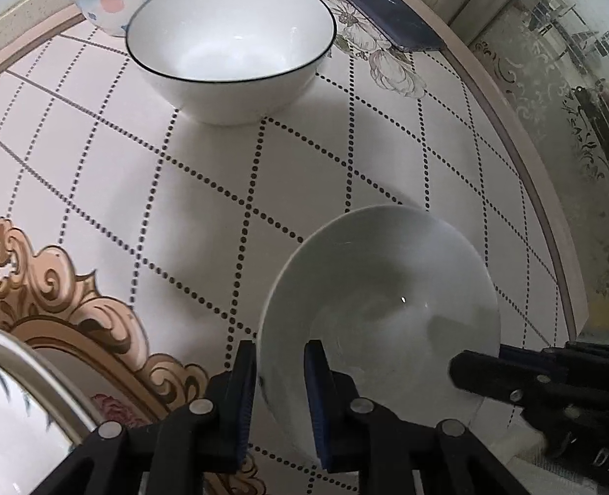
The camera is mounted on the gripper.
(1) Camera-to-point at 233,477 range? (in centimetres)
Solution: Looks like 13.2 cm.
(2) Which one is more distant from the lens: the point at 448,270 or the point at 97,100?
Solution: Farther: the point at 97,100
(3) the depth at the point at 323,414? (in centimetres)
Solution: Looks like 7.4 cm.
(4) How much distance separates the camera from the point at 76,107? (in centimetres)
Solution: 15.2 cm from the camera.
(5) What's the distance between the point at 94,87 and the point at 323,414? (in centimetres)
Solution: Just about 24.3 cm.
